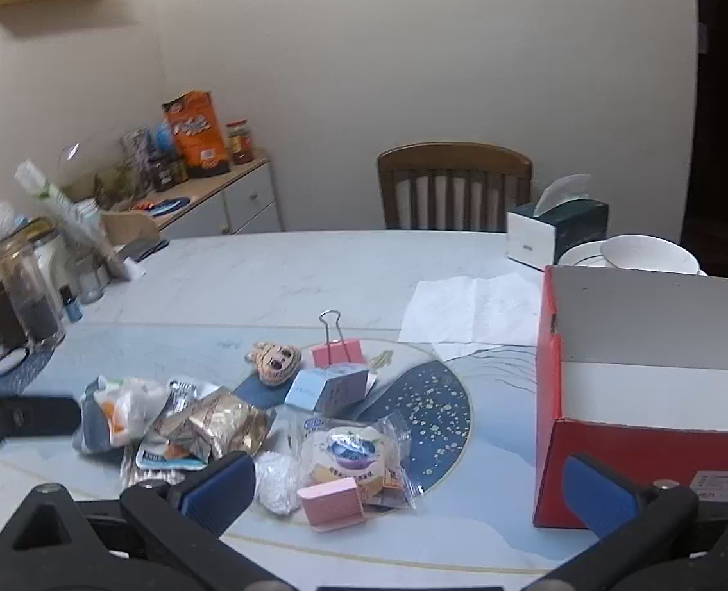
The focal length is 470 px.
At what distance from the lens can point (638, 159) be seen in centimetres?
120.2

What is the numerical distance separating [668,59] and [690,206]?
2.00m

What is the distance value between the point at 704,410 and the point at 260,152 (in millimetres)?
1428

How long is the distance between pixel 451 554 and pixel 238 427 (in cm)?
20.0

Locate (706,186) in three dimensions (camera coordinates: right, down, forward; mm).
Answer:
(2188, -782, 2472)

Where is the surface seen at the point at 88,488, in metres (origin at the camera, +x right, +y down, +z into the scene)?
(-0.272, 0.176, 0.379)

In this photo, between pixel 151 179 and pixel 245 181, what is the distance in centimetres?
28.9

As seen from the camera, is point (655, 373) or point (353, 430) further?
point (655, 373)

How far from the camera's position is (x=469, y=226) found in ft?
4.63

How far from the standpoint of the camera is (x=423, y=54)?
123.4 centimetres

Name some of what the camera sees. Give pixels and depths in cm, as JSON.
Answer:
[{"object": "gold snack packet", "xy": [220, 420], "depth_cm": 37.9}, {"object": "bear charm", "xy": [272, 361], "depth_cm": 48.7}, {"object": "tissue box", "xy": [553, 227], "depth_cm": 59.5}, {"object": "pink binder clip", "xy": [337, 349], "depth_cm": 49.5}, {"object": "paper sheet", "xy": [473, 307], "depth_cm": 56.8}, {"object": "round blueberry snack", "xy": [351, 455], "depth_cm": 33.6}]

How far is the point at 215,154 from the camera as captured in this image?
4.347ft

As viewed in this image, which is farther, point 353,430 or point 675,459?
point 353,430

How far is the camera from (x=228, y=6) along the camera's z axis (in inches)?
50.12

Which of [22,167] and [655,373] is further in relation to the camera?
[22,167]

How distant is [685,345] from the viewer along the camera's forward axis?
407 mm

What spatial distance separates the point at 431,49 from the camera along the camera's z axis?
1.22 m

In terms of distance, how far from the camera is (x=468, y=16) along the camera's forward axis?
1147 millimetres
